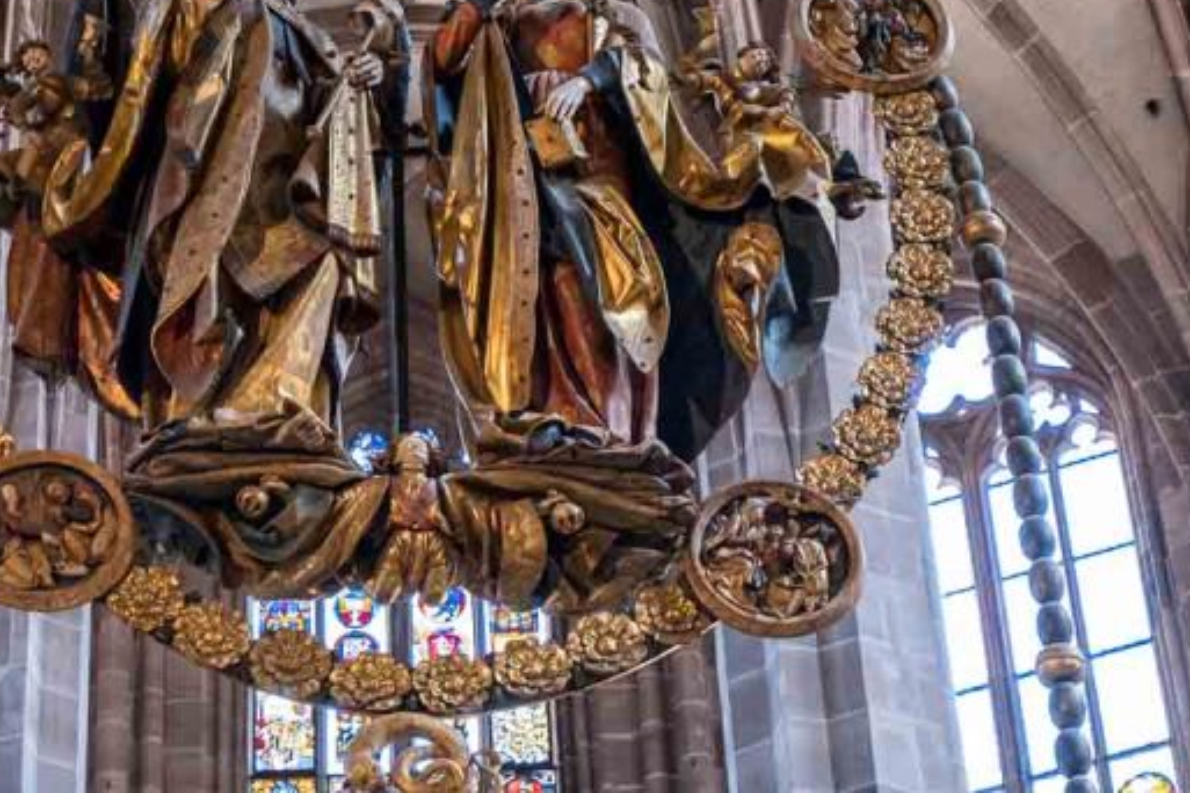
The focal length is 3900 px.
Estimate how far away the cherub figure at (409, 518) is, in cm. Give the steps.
Edges: (427, 432), (399, 600)
Physical size ≈ 39.2 cm
Apparent size = √((427 - 399)² + (600 - 432)²) = 170 px
Distance from the camera = focal length · physical size / apparent size = 3900 · 39.2 / 170 = 899.3 cm
